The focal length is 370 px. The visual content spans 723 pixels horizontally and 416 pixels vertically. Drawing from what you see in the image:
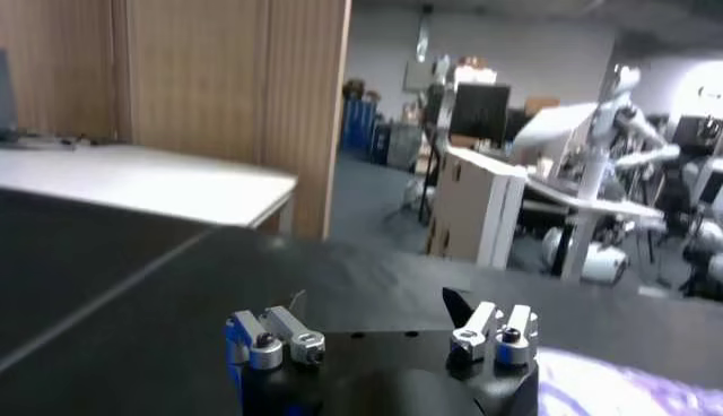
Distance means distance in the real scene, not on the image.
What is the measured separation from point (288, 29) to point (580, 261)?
4.827 ft

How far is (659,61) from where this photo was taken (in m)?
6.130

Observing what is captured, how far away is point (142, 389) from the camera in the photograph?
0.309 metres

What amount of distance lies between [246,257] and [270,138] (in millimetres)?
956

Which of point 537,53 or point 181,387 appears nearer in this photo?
point 181,387

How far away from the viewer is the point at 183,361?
347 millimetres

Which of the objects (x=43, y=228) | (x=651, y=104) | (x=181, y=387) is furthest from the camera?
(x=651, y=104)

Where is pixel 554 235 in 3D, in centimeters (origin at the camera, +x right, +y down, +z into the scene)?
(157.2, 21.7, 302.3)

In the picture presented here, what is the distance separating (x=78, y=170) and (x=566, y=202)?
1561mm

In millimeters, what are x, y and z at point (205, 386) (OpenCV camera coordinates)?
(-138, 155, 323)

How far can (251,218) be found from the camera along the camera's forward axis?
798 millimetres

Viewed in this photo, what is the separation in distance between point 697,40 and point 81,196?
8324 millimetres

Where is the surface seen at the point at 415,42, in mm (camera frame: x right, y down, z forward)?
(941, -2950, 6559)

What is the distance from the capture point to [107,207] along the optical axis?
70.0 centimetres

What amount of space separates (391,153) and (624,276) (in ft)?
13.376

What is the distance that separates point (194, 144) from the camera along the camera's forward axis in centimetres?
147.8

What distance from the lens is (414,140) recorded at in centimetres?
615.4

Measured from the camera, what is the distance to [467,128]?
89.63 inches

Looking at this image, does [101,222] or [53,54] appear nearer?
[101,222]

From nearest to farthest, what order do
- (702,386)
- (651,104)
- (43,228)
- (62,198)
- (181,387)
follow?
(181,387) → (702,386) → (43,228) → (62,198) → (651,104)

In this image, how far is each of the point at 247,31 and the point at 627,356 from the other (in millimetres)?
1456

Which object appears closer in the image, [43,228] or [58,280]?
[58,280]

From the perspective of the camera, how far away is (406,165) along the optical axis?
6322mm
